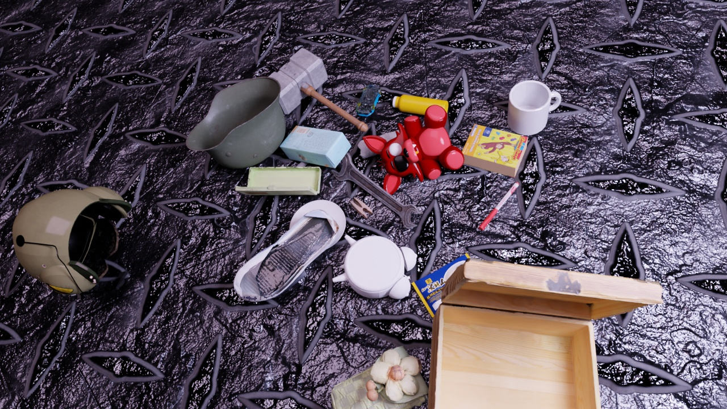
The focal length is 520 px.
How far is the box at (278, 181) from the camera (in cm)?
125.5
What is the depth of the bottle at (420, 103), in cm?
131.1
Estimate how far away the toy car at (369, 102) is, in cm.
135.6
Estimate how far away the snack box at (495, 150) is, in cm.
120.5
